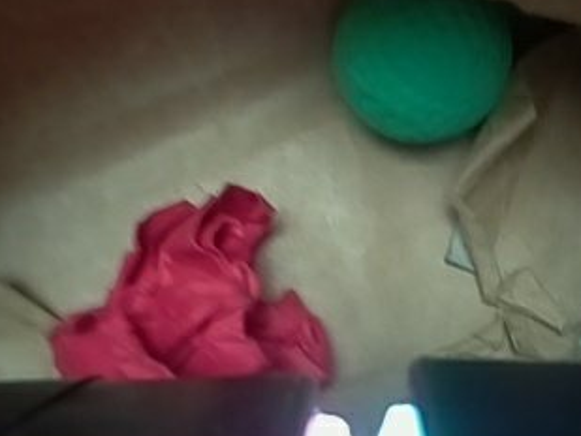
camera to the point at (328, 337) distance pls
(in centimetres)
Approx. 16.6 cm
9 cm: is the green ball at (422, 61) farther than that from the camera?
Yes
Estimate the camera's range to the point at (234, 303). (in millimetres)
Approx. 135 mm
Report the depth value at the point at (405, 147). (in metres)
Approx. 0.173 m
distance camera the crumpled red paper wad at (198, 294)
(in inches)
Approx. 5.3 in
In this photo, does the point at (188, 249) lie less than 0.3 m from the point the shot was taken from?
Yes
